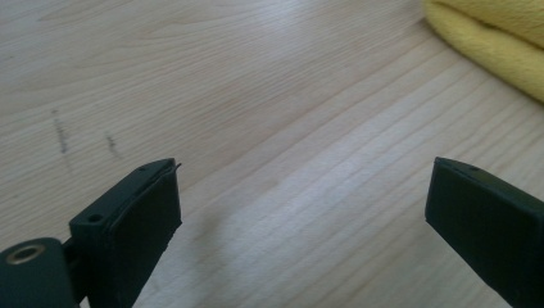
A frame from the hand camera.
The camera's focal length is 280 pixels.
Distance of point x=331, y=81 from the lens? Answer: approximately 0.152 m
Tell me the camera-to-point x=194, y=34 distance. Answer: approximately 0.171 m
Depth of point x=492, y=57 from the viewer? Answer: approximately 0.145 m
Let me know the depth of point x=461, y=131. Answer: approximately 0.137 m
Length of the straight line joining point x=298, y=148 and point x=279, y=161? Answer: approximately 0.011 m
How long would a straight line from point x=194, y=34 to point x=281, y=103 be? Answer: approximately 0.075 m
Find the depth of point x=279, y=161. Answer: approximately 0.131 m
